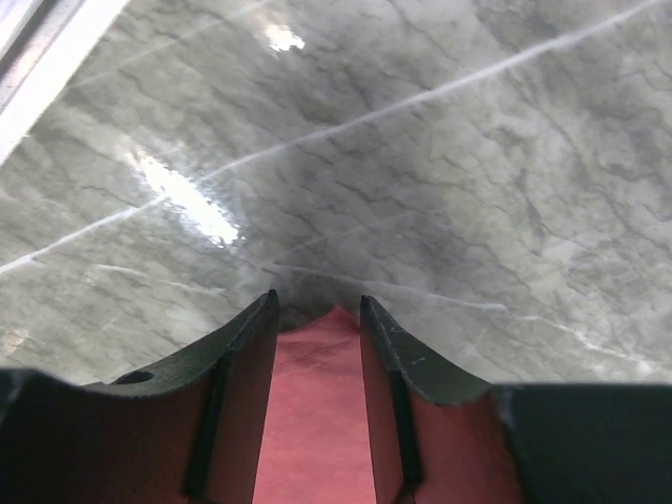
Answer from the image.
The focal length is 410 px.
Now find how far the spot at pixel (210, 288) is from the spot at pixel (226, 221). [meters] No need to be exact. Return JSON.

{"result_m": 0.03}

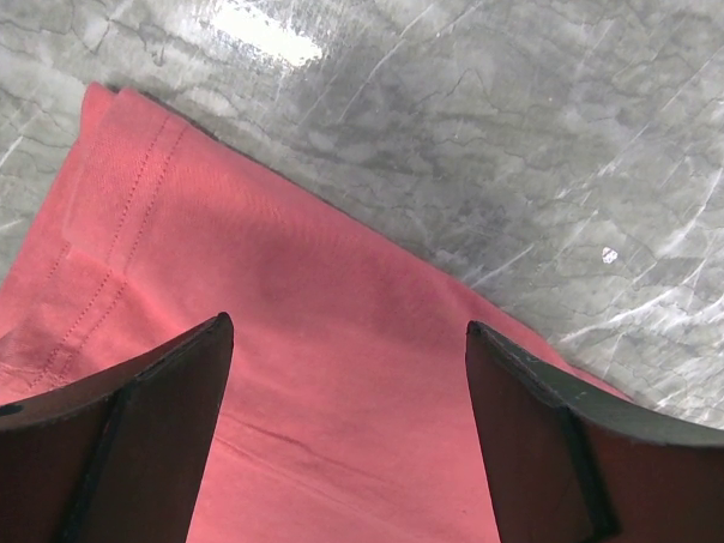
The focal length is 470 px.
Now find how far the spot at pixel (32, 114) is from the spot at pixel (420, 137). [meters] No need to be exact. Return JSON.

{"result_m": 0.14}

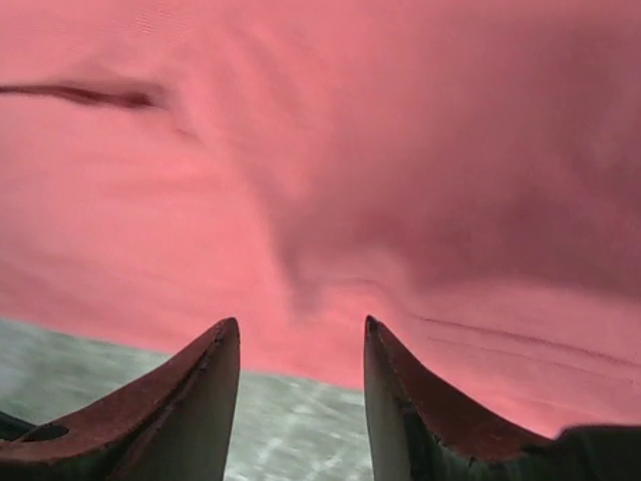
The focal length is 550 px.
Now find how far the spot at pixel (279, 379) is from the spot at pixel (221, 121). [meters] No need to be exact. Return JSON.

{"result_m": 0.14}

